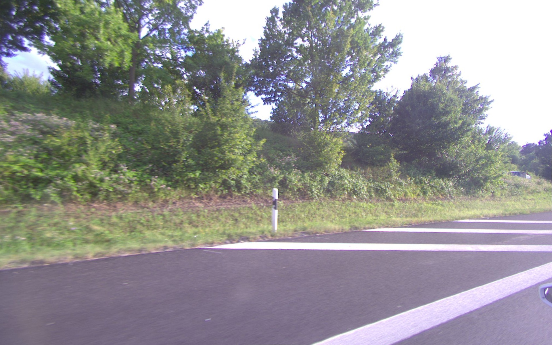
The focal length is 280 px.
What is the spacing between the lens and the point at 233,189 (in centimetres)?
967

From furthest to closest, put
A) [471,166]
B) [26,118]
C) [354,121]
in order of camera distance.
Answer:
[471,166] > [354,121] > [26,118]

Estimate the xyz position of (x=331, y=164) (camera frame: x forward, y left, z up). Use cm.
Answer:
(1183, -224, 39)

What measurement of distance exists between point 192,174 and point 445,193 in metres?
13.8

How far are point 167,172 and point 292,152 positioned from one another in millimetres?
5778

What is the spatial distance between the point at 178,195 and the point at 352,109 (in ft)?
28.6

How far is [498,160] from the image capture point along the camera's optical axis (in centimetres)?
2221

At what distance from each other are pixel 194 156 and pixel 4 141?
5050 millimetres

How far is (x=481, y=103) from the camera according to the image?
19.2 meters

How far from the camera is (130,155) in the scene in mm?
8844

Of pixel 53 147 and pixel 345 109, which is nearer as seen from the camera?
pixel 53 147

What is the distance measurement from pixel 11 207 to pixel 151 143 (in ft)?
14.6

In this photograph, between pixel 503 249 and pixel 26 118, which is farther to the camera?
pixel 26 118

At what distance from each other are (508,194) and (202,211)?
20.7 m

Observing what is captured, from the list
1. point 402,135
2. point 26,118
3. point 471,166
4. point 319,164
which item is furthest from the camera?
point 471,166

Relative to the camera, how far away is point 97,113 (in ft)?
34.9

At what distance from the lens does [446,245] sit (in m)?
5.89

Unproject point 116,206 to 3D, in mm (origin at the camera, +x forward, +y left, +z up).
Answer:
(7441, 4244, -813)

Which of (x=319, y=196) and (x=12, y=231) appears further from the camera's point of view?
(x=319, y=196)

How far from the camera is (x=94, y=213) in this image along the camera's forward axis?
7.15m

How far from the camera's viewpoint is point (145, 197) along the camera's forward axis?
821 centimetres

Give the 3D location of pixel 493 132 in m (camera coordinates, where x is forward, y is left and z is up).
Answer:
(21.62, -16.45, 3.06)

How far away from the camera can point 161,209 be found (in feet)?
25.6
